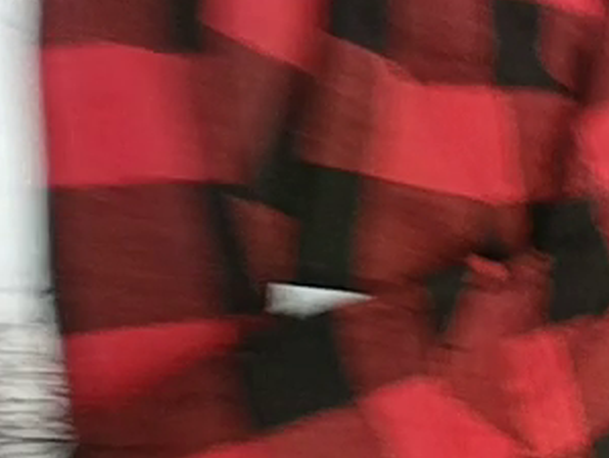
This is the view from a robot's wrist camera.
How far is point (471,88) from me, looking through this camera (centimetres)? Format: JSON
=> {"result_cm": 22.6}
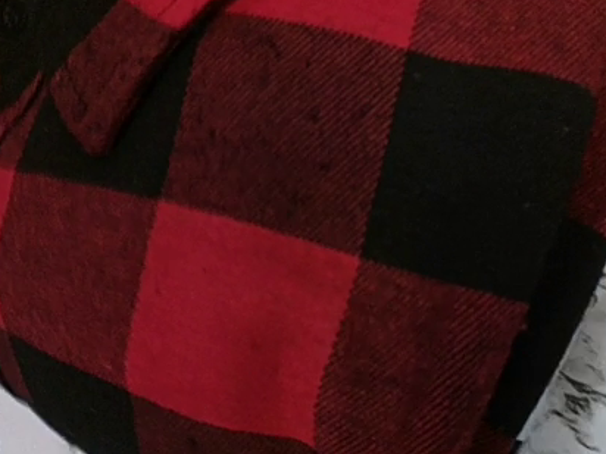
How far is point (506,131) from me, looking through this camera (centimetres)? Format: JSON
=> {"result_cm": 7.4}
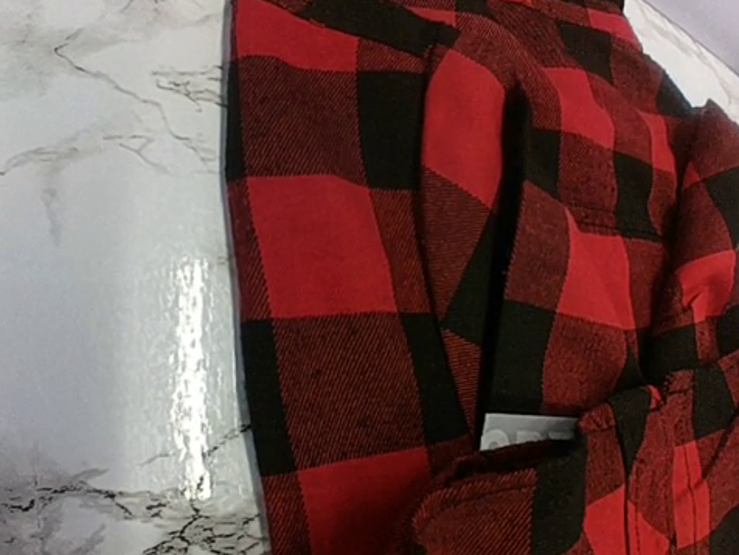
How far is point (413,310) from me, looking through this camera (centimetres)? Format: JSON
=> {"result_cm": 14.3}
